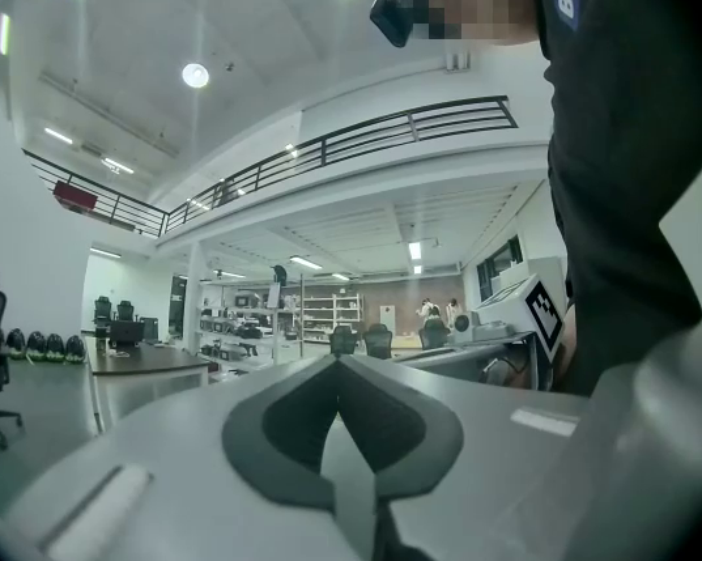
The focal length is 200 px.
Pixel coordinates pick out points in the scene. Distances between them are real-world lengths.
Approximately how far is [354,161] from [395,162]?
0.457 meters

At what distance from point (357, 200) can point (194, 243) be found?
3575mm

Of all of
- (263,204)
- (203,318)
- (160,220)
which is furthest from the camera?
(160,220)

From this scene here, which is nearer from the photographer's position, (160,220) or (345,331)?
(345,331)

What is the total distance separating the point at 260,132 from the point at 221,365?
4949 millimetres

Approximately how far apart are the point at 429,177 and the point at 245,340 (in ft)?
10.476

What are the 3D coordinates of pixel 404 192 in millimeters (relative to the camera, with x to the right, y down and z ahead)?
(586, -927, 1951)

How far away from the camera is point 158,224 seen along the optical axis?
437.4 centimetres

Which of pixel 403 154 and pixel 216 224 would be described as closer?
pixel 403 154

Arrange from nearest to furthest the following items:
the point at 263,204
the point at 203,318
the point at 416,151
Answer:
the point at 416,151 < the point at 263,204 < the point at 203,318

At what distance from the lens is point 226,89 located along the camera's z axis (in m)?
2.439

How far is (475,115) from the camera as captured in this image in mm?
1837

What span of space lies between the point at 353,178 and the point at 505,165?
1.592 meters

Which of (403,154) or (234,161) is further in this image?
(234,161)

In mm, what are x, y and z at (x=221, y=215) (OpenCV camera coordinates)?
(-2216, -1090, 2841)

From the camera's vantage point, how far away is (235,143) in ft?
12.012

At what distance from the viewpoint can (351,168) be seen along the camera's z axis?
195.3cm

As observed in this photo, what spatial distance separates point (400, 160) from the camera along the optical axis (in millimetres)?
1758

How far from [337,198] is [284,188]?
0.801 m

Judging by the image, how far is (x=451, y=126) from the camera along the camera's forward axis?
1.947 metres

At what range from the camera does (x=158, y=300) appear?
442.0 centimetres

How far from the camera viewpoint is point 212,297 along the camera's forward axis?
133.40 inches

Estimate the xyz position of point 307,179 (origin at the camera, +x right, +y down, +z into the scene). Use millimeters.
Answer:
(-519, -1227, 2168)
